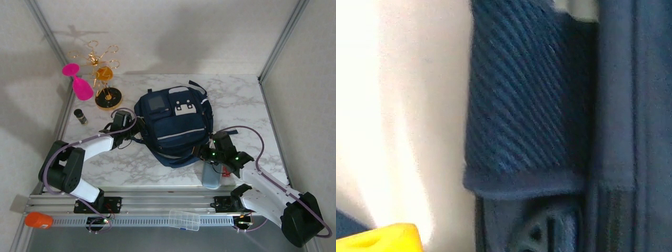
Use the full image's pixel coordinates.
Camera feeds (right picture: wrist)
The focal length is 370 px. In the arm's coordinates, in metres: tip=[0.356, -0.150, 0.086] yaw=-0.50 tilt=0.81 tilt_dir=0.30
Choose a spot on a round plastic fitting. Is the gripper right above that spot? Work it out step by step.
Round plastic fitting: at (543, 250)
Going straight down, the gripper lands at: (485, 219)
Offset right in the image ~ 0.020 m
Offset up in the image ~ -0.011 m
Image right, in the arm's axes = (cos(yaw), sin(yaw)) = (cos(-0.50), sin(-0.50)) = (0.878, -0.479)
Image up, in the arm's axes = (-sin(yaw), cos(yaw)) = (0.479, 0.878)
Move = offset right * image right + offset up * image up = 0.020 * (0.878, -0.479) + (-0.011) * (0.479, 0.878) = (0.012, -0.019) m
New position = tip + move = (0.356, -0.150) + (0.012, -0.019) = (0.368, -0.169) m
Length of the move = sqrt(0.012**2 + (-0.019)**2) = 0.022 m
Lined up (within 0.02 m)? 0.022 >= 0.02, so no
